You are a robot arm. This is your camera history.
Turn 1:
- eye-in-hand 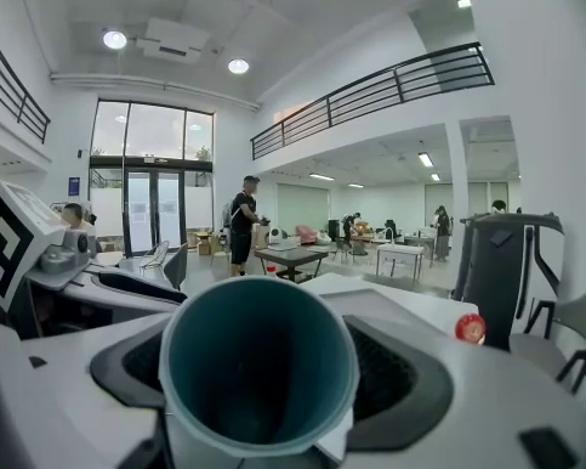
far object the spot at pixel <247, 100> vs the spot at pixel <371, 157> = spot at pixel <247, 100>
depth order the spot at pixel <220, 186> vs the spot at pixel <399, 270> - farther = spot at pixel <220, 186>
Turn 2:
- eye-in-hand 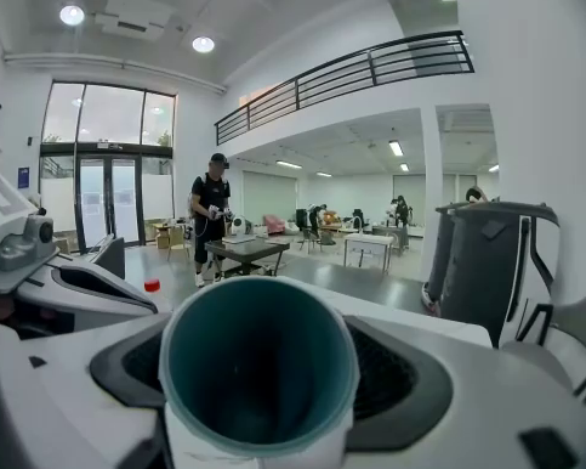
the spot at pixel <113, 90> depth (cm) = 259
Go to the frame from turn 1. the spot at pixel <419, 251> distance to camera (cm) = 275
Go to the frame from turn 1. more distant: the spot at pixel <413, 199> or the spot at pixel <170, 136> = spot at pixel <413, 199>
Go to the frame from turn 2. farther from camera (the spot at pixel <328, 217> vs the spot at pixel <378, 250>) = spot at pixel <328, 217>
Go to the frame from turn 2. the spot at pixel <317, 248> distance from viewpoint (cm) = 510
